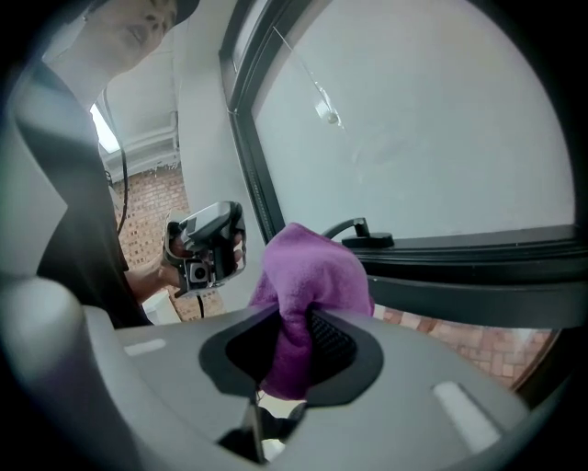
What's the z-distance of the spot at column 331, row 201 from the camera? (Unit: centimetres) 37.7cm.
Compute the depth of the spot at pixel column 308, row 275 in camera coordinates. (Unit: centimetres) 9.5cm.
Can you see whether the spot at column 302, row 341 or the spot at column 321, row 144 is farther from the camera? The spot at column 321, row 144.
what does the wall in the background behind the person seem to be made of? brick
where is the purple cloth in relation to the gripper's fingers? held between them
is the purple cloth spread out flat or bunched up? it's bunched up.
